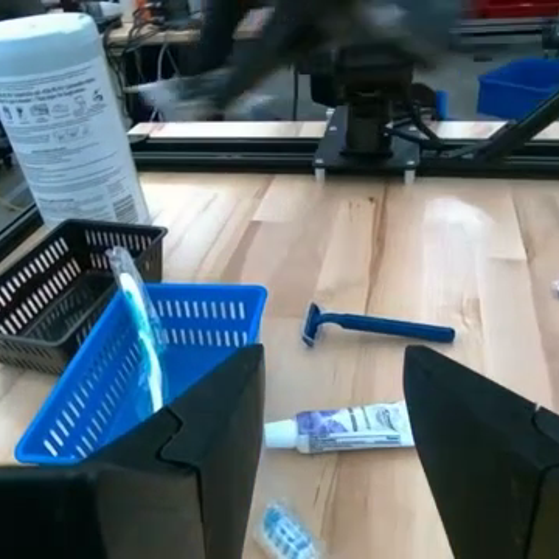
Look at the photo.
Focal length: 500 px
In a horizontally flipped print of this photo, which half, left or right, should you tell a friend to check for the white mini tube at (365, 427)?
(A) left
(B) right
Answer: (A) left
In a selfie-style mirrored version of this photo, is the white mini tube on the left side?
(A) no
(B) yes
Answer: (B) yes
